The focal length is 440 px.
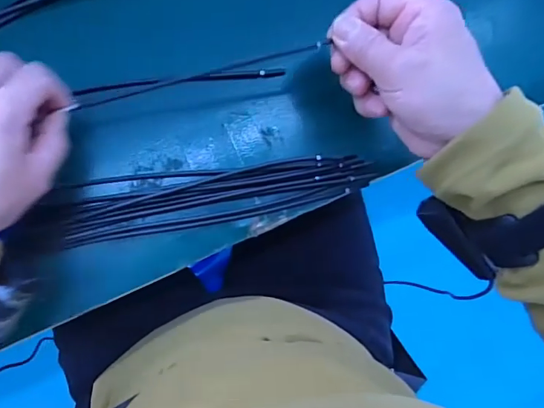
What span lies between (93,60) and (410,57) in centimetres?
24.9

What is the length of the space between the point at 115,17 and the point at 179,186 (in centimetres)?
15.2

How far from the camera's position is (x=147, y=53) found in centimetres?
37.8

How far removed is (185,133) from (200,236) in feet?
0.31

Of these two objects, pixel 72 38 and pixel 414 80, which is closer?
pixel 414 80

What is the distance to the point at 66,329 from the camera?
0.46 metres

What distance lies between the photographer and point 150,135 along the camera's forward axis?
0.38 meters

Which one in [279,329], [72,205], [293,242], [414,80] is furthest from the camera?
[293,242]

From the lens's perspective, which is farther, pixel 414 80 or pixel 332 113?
pixel 332 113

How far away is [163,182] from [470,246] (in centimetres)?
22.7

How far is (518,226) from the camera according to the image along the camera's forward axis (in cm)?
29.3

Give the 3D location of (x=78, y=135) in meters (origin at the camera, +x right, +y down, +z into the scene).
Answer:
(-0.161, -0.057, 0.351)

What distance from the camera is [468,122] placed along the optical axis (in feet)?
0.91

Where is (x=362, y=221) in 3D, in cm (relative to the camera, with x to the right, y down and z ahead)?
(10.2, 2.4, 56.1)

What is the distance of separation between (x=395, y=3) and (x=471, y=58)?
0.199 ft

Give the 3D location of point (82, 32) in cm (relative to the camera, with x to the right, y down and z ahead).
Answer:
(-16.0, -14.3, 36.4)

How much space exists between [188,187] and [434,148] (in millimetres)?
172

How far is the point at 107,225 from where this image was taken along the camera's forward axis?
13.36 inches

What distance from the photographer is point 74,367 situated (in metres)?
0.46

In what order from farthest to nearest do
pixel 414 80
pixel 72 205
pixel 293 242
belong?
pixel 293 242
pixel 72 205
pixel 414 80

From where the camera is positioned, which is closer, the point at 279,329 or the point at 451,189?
the point at 451,189

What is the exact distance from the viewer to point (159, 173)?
347 mm

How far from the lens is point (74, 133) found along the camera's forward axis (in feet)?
1.14
